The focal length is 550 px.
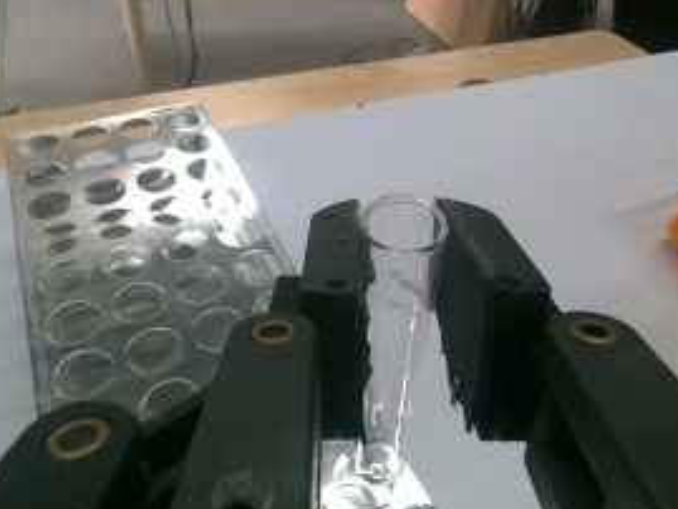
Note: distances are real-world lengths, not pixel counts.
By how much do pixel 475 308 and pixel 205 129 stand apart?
23.7 centimetres

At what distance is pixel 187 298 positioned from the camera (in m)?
0.211

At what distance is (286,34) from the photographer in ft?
6.749

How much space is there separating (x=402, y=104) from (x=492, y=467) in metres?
0.310

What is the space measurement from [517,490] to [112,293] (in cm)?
19.2

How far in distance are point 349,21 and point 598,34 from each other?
1.700 meters

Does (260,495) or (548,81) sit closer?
(260,495)

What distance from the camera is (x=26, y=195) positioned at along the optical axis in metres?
0.244

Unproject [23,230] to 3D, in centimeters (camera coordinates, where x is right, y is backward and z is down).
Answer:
(-13.2, -22.9, -1.0)

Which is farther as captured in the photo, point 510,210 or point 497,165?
point 497,165

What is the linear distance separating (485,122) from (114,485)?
0.447 metres

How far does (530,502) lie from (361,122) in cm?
30.1

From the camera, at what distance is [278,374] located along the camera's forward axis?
0.217 feet

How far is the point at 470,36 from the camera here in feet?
6.251

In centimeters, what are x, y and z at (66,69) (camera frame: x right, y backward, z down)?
(-88.7, -176.5, -60.5)

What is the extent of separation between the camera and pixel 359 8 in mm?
2284

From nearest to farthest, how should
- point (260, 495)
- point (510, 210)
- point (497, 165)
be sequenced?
point (260, 495) → point (510, 210) → point (497, 165)

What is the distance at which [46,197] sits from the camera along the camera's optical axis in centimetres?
24.4

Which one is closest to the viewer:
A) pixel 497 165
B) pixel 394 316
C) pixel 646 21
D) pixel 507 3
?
pixel 394 316

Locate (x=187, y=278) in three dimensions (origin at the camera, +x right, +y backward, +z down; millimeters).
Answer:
(-60, -217, 9)

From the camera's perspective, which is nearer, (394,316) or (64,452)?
(64,452)

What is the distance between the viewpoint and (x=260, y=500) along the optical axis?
0.050 meters

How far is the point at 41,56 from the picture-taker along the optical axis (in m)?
1.812
